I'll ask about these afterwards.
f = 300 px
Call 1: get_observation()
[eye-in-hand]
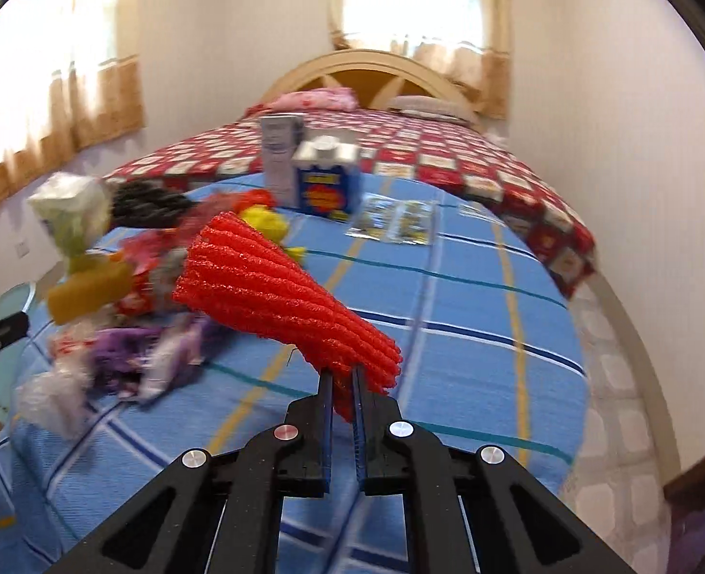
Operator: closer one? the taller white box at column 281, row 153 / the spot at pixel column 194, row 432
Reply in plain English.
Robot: The spot at pixel column 194, row 432 is the nearer one.
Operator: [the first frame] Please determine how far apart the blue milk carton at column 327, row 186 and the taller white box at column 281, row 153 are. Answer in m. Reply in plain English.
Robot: That's roughly 0.079 meters.
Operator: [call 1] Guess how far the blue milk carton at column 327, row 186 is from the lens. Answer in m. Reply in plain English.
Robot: 0.349 meters from the camera.
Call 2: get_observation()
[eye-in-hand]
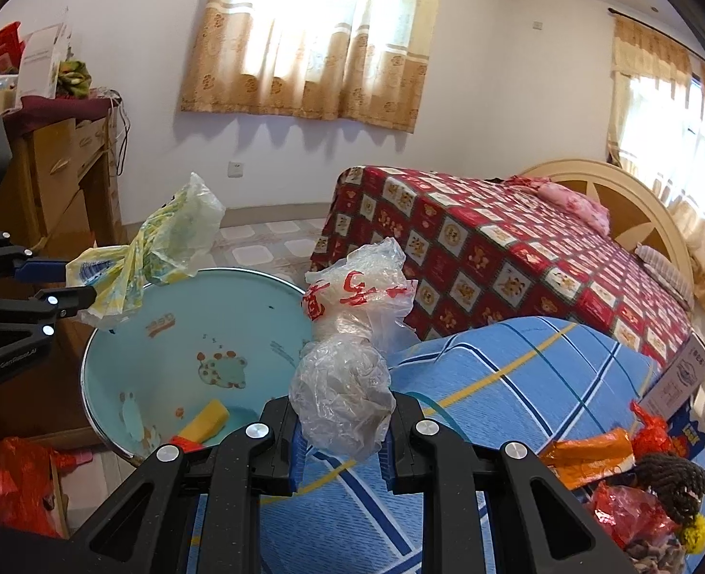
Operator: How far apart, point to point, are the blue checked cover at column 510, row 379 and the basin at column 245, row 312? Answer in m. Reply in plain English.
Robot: About 0.279 meters apart.
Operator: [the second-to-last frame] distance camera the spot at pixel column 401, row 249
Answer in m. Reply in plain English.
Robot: It's roughly 0.303 meters from the lens.
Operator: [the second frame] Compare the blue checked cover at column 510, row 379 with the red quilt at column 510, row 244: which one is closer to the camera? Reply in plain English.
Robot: The blue checked cover is in front.
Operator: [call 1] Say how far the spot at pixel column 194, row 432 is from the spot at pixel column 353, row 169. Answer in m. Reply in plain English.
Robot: Best guess: 0.309 meters.
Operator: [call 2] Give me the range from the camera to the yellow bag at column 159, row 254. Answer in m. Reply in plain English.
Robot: It's roughly 0.175 meters from the lens.
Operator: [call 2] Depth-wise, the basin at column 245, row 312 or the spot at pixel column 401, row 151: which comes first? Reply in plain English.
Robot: The basin at column 245, row 312 sits closer.
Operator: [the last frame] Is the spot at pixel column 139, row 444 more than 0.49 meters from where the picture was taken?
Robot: No.
